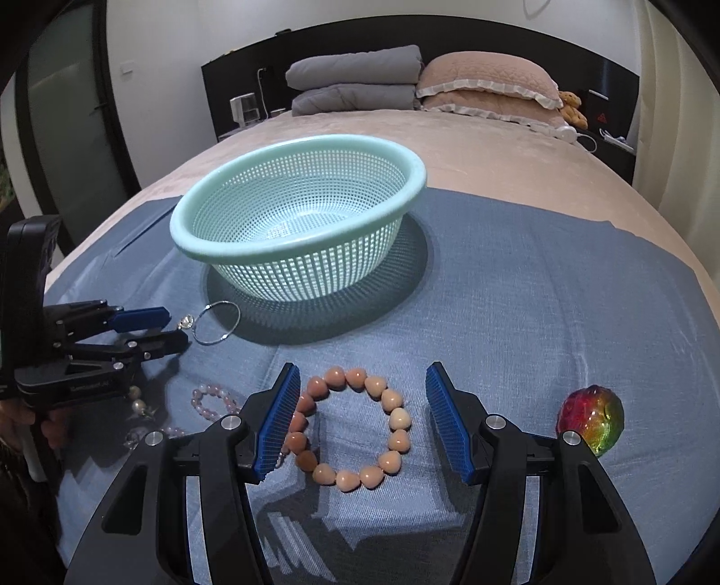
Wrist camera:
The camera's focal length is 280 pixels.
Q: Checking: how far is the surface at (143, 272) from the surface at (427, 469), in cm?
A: approx. 36.1 centimetres
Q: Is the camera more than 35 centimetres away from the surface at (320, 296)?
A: no
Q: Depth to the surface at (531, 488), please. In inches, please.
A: approx. 4.0 inches
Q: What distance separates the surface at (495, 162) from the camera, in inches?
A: approx. 16.6 inches
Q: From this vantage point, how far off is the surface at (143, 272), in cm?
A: approx. 27.1 centimetres
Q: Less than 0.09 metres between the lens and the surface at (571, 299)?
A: no
